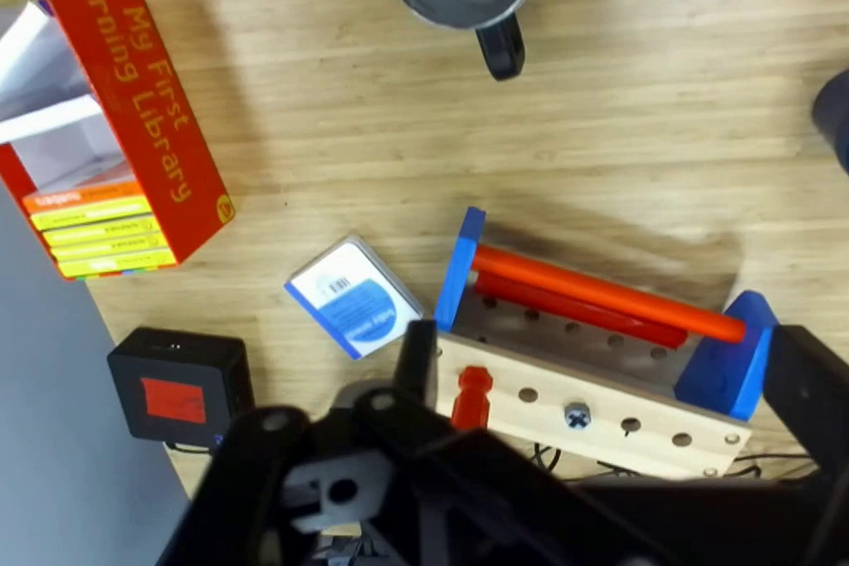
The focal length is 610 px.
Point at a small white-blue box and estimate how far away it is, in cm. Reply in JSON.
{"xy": [348, 290], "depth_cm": 53.9}
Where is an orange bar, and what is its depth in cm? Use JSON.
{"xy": [592, 290], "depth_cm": 46.0}
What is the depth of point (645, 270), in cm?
52.0
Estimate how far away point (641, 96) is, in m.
0.451
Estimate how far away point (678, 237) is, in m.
0.502
